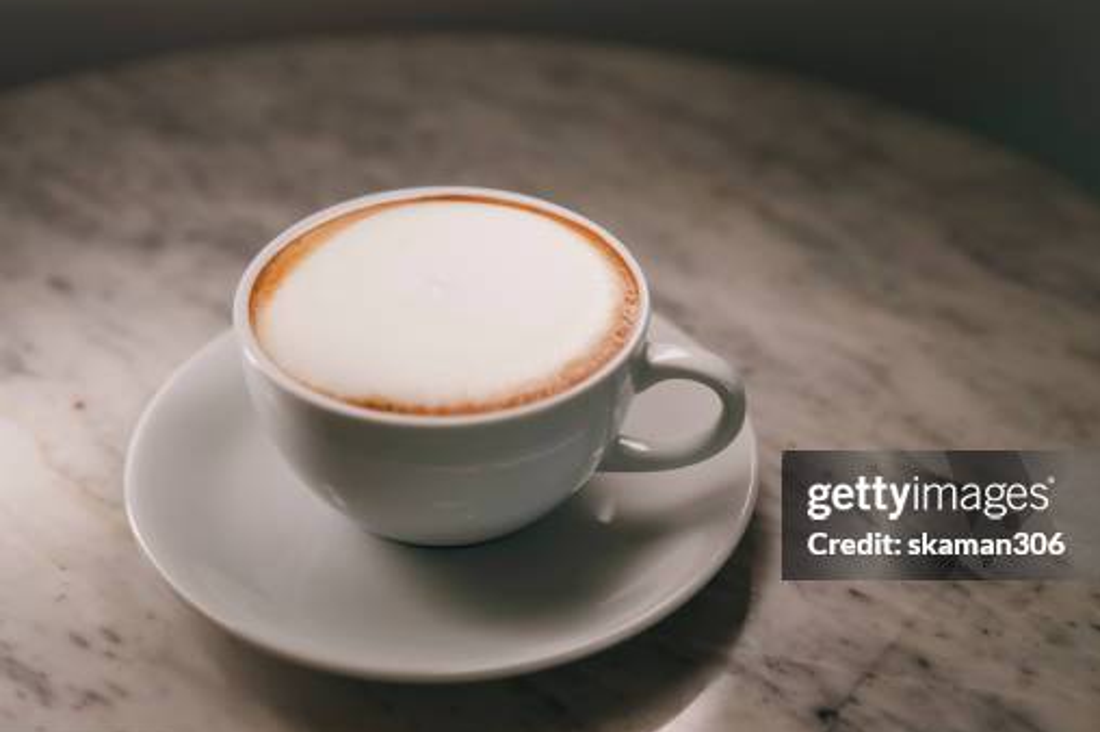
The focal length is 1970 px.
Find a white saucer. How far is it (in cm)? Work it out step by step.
Location: (421, 590)
Endpoints: (131, 520), (724, 559)
Apparent size = sqrt((724 - 131)**2 + (559 - 520)**2) = 594 px
Real size ~ 14.5 cm
Depth = focal length * real size / apparent size = 1970 * 14.5 / 594 = 48.1 cm
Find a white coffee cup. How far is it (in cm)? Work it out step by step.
Location: (473, 447)
Endpoints: (265, 425), (741, 421)
Apparent size = sqrt((741 - 265)**2 + (425 - 421)**2) = 476 px
Real size ~ 11.1 cm
Depth = focal length * real size / apparent size = 1970 * 11.1 / 476 = 45.9 cm
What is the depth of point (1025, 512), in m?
0.521
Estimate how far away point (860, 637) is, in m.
0.485
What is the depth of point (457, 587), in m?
0.475
